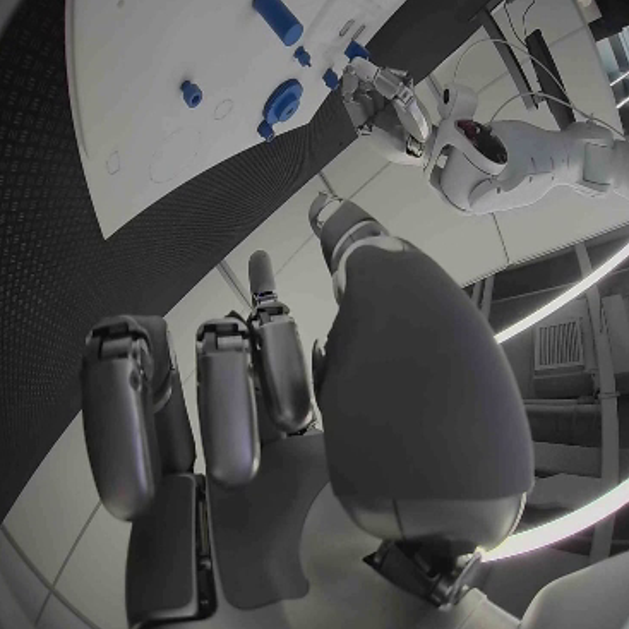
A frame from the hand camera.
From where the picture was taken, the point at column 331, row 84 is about 11.3 in away.
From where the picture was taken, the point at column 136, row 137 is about 5.1 in away.
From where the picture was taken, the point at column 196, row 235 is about 17.6 in away.
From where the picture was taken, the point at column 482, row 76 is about 31.4 in away.
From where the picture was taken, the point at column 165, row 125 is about 5.8 in away.
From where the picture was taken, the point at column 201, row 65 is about 4.8 in away.
